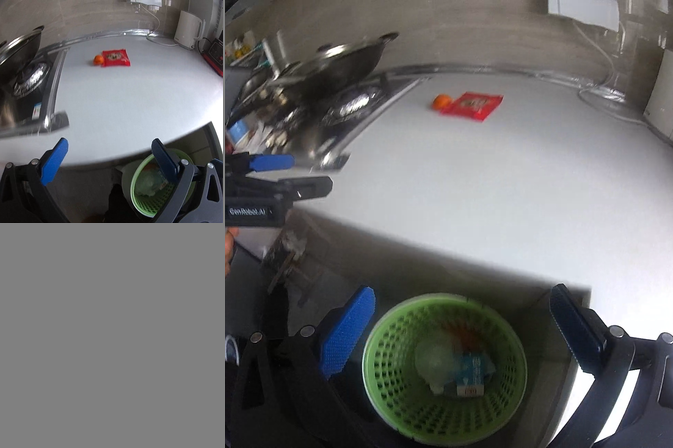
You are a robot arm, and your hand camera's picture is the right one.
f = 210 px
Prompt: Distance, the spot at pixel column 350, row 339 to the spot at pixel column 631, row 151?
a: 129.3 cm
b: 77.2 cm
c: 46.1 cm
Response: c

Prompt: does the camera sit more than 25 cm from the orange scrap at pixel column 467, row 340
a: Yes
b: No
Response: a

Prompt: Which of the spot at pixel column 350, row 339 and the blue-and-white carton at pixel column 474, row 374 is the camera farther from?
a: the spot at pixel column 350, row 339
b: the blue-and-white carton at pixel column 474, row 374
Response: b

